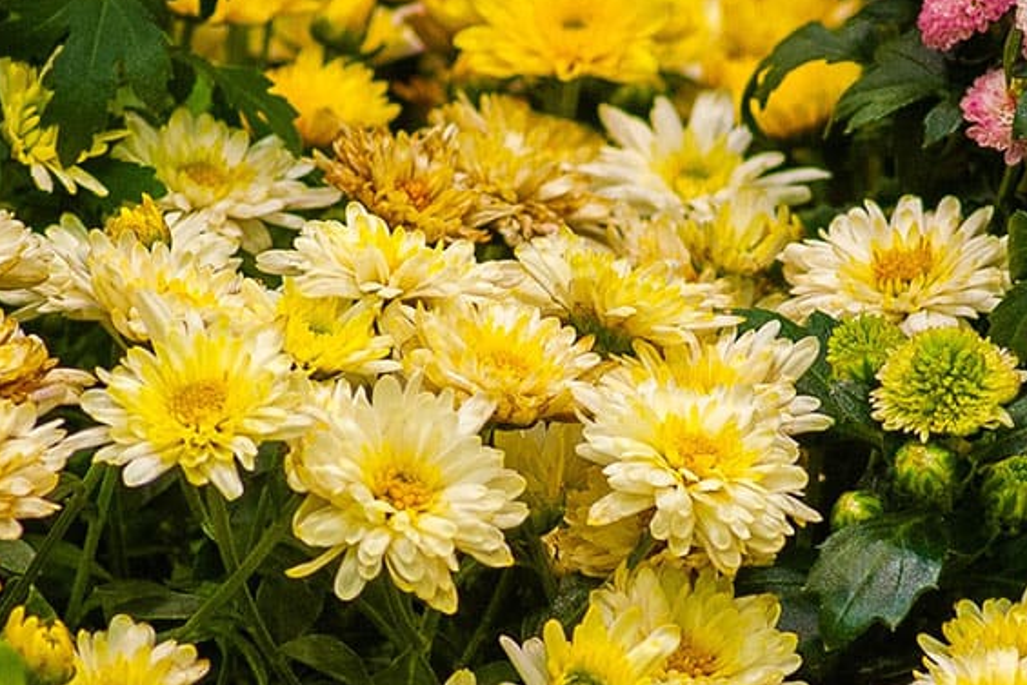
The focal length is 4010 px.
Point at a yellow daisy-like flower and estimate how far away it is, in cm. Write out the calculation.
Location: (566, 20)
Endpoints: (458, 31), (664, 19)
Size in the image = sqrt((664 - 458)^2 + (31 - 19)^2) = 206 px
Actual size ≈ 5.4 cm
Distance = focal length * actual size / size in the image = 4010 * 5.4 / 206 = 105.1 cm
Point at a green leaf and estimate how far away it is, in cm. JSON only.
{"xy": [86, 39], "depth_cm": 96.2}
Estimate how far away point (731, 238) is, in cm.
98.8
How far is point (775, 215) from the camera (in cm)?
100.5
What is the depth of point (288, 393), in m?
0.857
